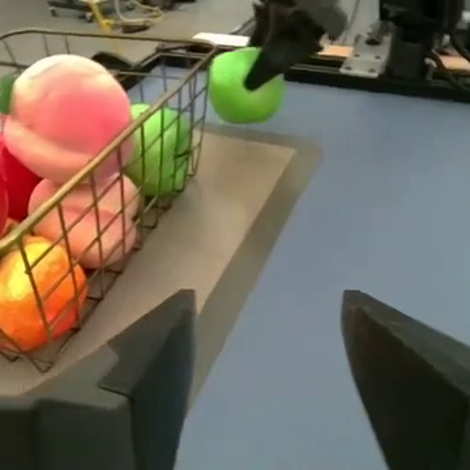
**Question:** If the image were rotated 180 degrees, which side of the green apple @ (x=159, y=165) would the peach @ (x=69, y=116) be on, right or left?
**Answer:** right

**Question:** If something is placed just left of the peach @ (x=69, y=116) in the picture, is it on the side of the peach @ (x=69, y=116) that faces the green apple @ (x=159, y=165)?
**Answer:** no

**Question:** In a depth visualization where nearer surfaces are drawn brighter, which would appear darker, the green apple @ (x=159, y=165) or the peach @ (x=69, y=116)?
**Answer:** the green apple

